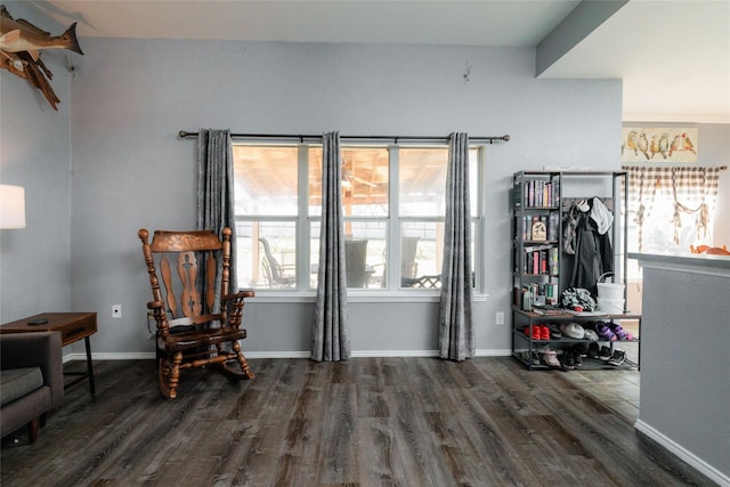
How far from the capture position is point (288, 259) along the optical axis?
374cm

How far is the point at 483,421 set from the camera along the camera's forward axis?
240 cm

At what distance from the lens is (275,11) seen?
3078mm

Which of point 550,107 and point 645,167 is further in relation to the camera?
point 645,167

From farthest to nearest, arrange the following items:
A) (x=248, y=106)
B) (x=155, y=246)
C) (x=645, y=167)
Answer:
(x=645, y=167) → (x=248, y=106) → (x=155, y=246)

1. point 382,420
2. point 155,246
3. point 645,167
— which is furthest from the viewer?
point 645,167

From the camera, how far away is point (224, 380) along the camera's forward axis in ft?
10.0

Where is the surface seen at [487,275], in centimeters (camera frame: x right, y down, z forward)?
(118, 31, 368)

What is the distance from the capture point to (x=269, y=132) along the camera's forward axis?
3.56 metres

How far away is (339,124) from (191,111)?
4.49 ft

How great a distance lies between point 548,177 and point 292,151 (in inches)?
96.3

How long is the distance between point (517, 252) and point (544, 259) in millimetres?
243

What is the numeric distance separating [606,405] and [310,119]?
328 centimetres

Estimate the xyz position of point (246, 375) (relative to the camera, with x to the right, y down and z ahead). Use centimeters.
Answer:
(-93, 104, 302)

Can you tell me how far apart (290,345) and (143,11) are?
3067 millimetres

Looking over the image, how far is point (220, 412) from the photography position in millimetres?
2506

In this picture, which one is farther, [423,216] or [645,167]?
[645,167]

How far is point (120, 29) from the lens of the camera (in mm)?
3350

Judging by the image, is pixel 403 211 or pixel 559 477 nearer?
pixel 559 477

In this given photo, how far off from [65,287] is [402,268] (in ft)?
10.1

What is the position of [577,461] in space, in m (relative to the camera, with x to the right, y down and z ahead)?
(1.10, 1.12, 1.98)

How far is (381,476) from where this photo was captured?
1.85 meters

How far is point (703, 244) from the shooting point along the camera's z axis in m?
5.21
